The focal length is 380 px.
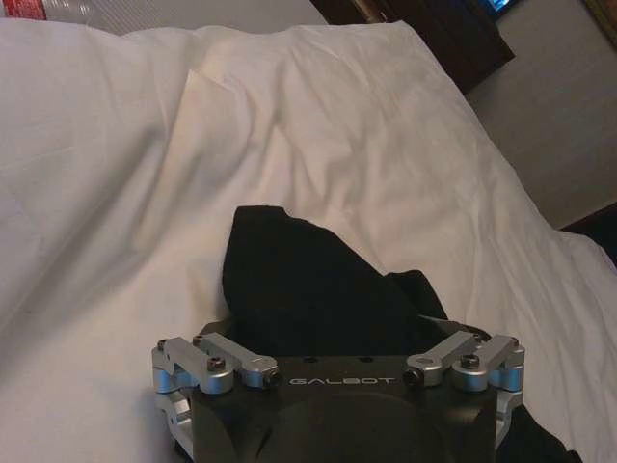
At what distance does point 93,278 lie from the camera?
0.18m

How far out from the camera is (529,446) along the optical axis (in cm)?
35.0

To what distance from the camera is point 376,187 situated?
0.42 m

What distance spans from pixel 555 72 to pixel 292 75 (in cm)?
317.9

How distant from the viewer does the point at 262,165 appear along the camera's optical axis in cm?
29.7

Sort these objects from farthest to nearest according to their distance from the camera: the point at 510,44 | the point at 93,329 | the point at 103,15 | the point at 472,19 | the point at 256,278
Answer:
the point at 510,44 > the point at 472,19 > the point at 103,15 > the point at 256,278 > the point at 93,329

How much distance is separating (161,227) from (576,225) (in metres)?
3.77

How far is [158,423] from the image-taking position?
16.3 centimetres

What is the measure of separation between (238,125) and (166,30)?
0.10 m

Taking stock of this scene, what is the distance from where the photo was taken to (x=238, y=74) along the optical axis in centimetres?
33.9

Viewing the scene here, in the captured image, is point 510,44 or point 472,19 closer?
point 472,19

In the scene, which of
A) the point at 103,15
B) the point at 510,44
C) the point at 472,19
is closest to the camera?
the point at 103,15

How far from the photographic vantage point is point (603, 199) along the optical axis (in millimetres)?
3086

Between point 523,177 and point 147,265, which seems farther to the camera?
point 523,177

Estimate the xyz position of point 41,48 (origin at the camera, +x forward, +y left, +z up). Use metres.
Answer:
(0.188, 0.136, 0.094)

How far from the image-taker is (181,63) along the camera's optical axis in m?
0.28

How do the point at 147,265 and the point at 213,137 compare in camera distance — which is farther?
the point at 213,137

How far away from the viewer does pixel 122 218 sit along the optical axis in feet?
0.64

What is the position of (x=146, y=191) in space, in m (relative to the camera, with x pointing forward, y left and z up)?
(0.207, 0.092, 0.025)

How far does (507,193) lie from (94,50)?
970 millimetres

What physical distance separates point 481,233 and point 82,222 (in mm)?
542

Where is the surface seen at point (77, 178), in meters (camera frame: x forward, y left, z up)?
(0.170, 0.107, 0.026)

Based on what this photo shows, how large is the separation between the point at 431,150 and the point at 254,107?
41.4cm
